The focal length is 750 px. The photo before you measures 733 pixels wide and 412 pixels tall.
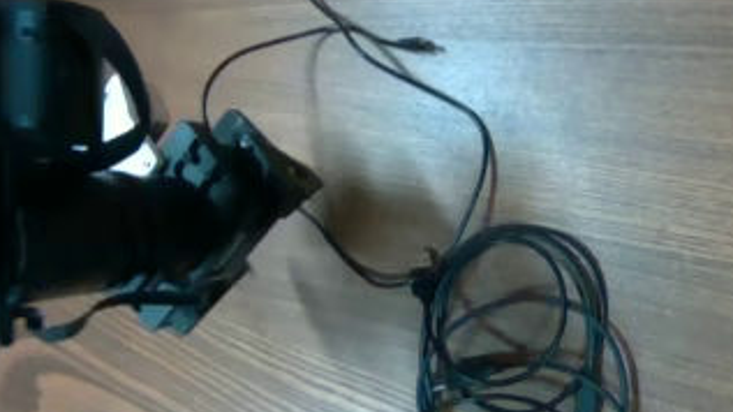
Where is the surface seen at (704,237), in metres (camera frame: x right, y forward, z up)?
(0.176, 0.370, -0.016)

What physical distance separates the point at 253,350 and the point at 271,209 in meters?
0.18

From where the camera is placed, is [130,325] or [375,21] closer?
[375,21]

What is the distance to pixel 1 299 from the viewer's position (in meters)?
0.32

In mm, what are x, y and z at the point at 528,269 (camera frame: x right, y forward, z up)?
(95, 428, -37)

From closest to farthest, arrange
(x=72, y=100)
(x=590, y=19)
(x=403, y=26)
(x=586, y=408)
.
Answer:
(x=72, y=100)
(x=586, y=408)
(x=590, y=19)
(x=403, y=26)

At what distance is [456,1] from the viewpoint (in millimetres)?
478

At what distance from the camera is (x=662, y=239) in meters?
0.38

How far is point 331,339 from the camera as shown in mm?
513

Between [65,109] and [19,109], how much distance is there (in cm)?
1.6

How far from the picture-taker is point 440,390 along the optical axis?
1.486 feet

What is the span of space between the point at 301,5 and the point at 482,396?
30.4 cm

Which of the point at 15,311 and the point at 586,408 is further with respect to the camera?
the point at 586,408

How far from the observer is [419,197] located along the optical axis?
0.48 m

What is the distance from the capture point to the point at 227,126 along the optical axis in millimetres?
429

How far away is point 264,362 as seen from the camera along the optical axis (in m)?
0.55

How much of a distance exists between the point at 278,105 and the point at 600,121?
0.25 metres

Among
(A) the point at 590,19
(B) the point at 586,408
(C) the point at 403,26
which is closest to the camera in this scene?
(B) the point at 586,408

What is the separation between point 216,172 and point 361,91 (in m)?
0.15

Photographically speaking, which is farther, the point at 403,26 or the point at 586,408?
the point at 403,26

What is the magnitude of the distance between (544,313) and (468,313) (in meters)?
0.05

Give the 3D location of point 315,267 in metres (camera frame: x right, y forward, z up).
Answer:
(-0.033, 0.527, -0.043)

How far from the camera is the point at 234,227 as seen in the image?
1.303ft
